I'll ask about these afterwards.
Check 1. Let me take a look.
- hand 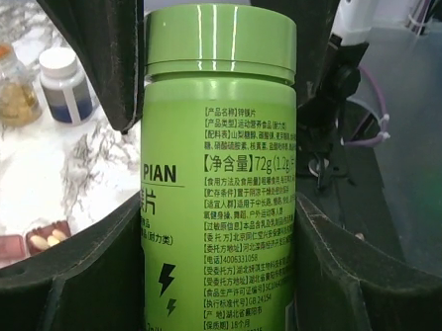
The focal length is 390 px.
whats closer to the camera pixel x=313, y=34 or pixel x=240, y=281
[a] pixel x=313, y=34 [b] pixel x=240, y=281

[b] pixel x=240, y=281

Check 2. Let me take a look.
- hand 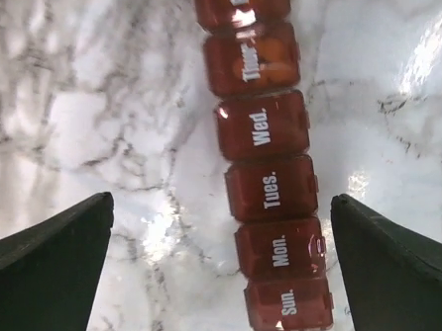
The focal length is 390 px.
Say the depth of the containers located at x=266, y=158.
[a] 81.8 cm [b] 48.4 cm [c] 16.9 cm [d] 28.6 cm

[c] 16.9 cm

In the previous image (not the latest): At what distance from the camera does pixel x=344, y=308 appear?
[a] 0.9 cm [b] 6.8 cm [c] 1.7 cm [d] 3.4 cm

[b] 6.8 cm

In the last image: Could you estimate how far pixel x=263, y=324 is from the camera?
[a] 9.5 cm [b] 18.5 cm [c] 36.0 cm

[b] 18.5 cm

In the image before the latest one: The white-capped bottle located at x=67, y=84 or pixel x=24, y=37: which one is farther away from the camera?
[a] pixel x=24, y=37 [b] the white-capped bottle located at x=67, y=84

[a] pixel x=24, y=37

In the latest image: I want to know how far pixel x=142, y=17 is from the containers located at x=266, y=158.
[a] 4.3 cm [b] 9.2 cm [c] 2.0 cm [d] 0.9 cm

[b] 9.2 cm

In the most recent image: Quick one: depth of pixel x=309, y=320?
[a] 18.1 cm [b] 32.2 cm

[a] 18.1 cm

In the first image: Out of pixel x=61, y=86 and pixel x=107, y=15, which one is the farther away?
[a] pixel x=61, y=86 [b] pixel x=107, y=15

[a] pixel x=61, y=86

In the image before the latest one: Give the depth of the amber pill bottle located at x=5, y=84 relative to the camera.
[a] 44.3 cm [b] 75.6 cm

[a] 44.3 cm

